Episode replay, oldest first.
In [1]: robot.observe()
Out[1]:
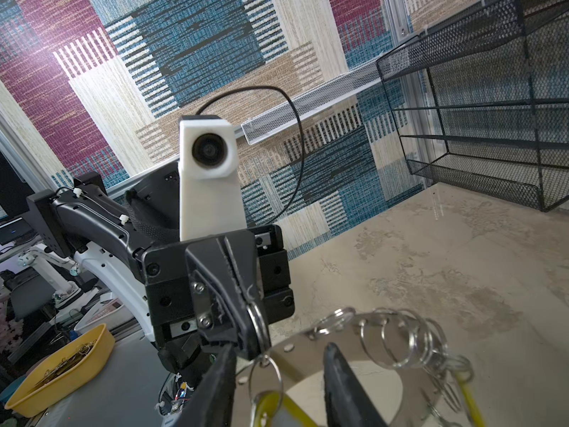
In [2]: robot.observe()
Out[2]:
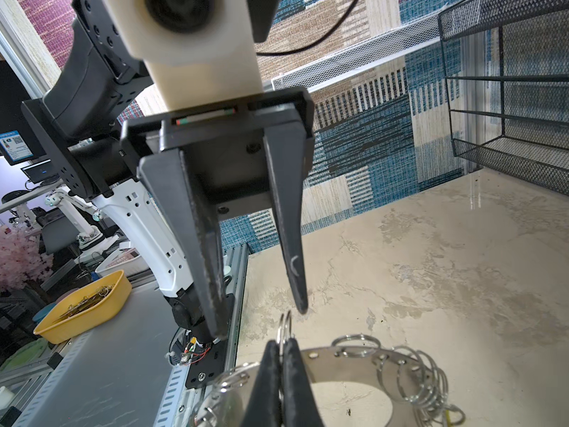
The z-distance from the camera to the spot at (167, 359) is 0.503 metres.
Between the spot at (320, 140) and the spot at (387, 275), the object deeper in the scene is the spot at (320, 140).
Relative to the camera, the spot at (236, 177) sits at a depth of 0.145 metres.
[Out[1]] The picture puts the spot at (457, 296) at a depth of 0.416 metres.
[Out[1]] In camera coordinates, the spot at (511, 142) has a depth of 0.463 metres.
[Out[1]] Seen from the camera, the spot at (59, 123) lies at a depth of 0.601 metres.
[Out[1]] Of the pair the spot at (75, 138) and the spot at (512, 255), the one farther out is the spot at (75, 138).
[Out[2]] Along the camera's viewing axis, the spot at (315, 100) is 0.635 metres out.
